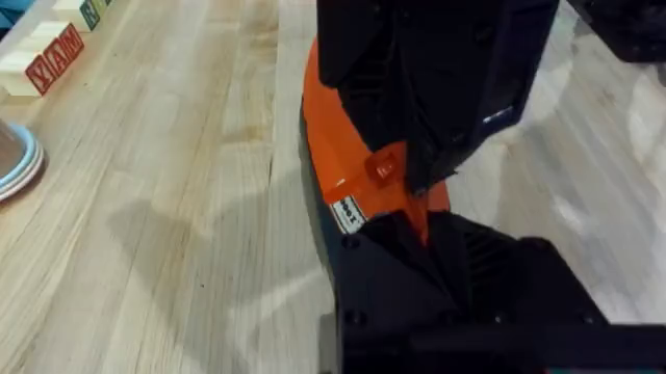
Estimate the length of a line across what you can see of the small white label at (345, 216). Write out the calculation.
Real size ≈ 1.5 cm
Endpoints: (337, 221), (360, 209)
Apparent size = sqrt((360 - 337)^2 + (221 - 209)^2) = 26 px
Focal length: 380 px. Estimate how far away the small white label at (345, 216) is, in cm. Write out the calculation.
Distance = focal length * real size / apparent size = 380 * 1.5 / 26 = 21.9 cm
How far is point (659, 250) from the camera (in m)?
0.27
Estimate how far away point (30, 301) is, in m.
0.25
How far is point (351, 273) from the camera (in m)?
0.14
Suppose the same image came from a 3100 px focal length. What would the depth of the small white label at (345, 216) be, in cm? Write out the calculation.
Distance = focal length * real size / apparent size = 3100 * 1.5 / 26 = 178.8 cm
